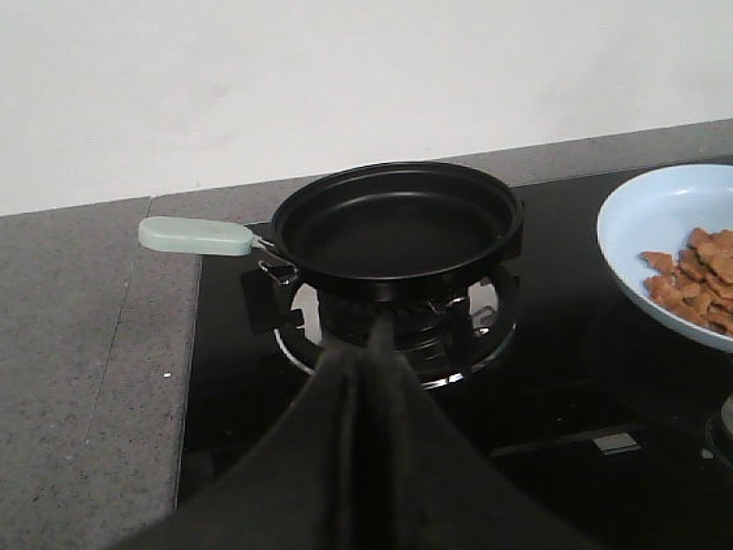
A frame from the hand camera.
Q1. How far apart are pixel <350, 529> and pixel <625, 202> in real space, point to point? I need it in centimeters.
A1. about 43.8 cm

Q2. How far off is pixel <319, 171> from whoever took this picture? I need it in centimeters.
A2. about 69.9 cm

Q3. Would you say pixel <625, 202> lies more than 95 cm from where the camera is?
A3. nope

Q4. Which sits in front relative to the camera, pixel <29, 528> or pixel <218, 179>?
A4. pixel <29, 528>

